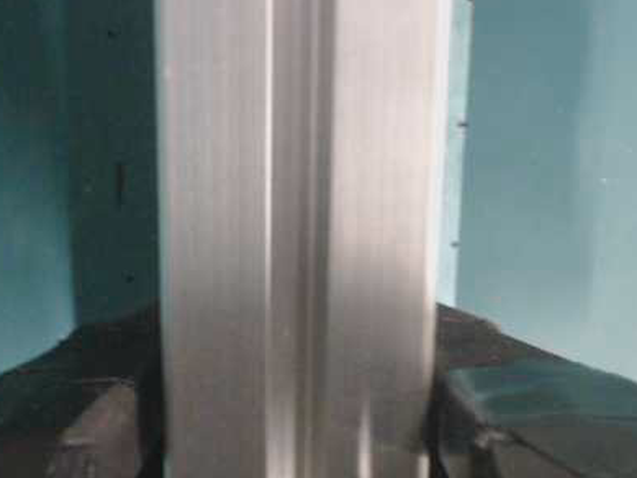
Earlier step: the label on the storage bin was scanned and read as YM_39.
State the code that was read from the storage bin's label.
The label on the storage bin read YM_39.
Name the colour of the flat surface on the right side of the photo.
The surface on the right is a pale blue-green.
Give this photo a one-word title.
Closeup
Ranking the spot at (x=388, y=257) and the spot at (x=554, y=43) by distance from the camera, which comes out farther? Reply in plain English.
It's the spot at (x=554, y=43).
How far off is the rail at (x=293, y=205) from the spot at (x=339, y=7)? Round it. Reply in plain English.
roughly 2 cm
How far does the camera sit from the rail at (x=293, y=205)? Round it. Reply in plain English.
I'd estimate 12 cm.
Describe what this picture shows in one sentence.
A grooved, silvery metal bar runs vertically through the middle of the view in front of blue-green surfaces, with blurry dark shapes in the two lower corners.
